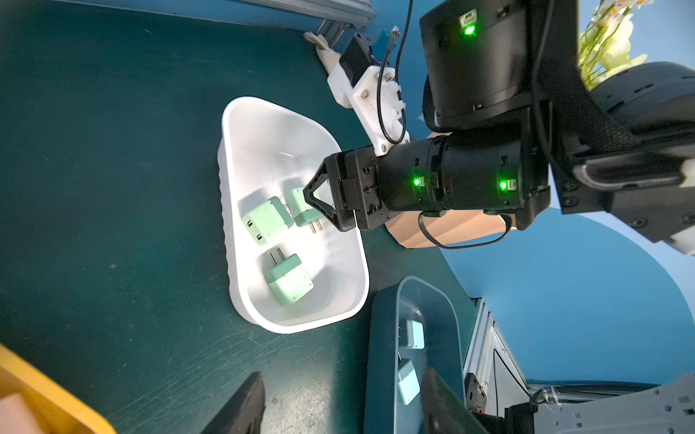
1. Where does the light teal plug at pixel (266, 220) sit, left or right, with respect to the gripper?
Left
2. Along the approach direction, how far is the light teal plug at pixel (266, 220) past the fingertips?
19.1 centimetres
